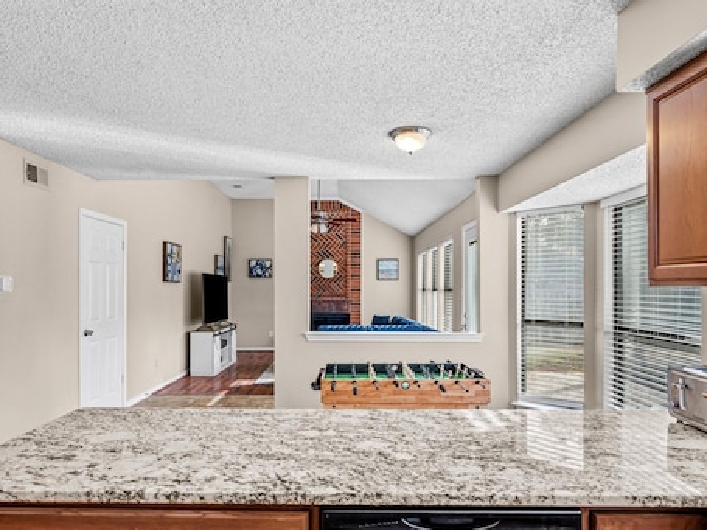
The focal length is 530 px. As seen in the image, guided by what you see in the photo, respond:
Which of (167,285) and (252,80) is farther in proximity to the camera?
(167,285)

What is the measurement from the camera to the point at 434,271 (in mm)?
8560

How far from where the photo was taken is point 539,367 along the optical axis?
4.56m

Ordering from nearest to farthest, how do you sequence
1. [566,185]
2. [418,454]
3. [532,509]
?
[532,509], [418,454], [566,185]

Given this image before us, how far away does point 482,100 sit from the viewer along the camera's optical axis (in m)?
2.91

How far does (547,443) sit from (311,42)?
1755 mm

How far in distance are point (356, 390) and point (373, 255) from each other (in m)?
7.60

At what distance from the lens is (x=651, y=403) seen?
3292 mm

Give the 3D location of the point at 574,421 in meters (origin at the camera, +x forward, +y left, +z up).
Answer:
(1.79, -0.75, -0.53)

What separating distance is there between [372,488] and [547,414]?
0.96 metres

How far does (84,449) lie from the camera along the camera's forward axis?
1.44m

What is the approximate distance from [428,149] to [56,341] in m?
3.34

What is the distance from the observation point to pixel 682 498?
1.16 metres

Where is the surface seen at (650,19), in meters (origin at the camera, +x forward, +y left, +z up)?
(1.72, -0.93, 0.77)

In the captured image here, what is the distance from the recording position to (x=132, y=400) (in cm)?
564

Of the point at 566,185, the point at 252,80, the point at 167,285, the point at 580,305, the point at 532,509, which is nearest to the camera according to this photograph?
the point at 532,509

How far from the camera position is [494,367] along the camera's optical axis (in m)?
4.64

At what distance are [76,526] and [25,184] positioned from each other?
136 inches

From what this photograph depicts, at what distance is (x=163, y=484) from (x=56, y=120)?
9.12 feet

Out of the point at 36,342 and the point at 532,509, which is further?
the point at 36,342

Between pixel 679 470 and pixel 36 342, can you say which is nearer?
pixel 679 470

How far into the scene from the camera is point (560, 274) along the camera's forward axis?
4.39 meters

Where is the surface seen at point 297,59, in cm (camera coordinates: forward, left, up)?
(238, 25, 91)
